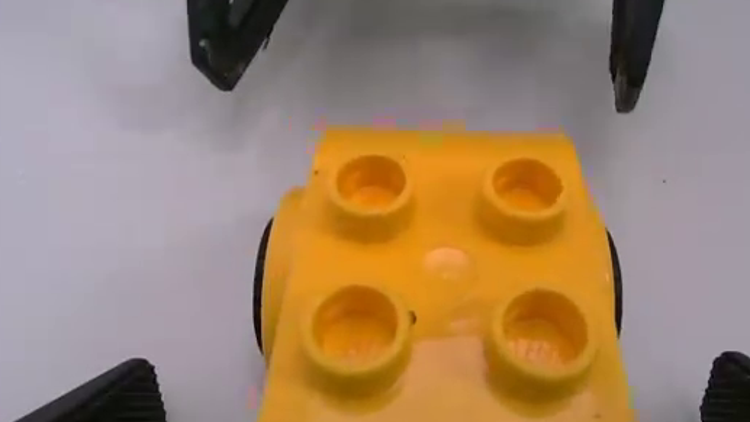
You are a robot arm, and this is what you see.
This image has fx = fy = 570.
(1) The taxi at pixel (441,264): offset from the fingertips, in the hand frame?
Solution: To touch the taxi at pixel (441,264), the robot must shift its gripper 0.0 inches right, 1.1 inches up and 0.2 inches back.
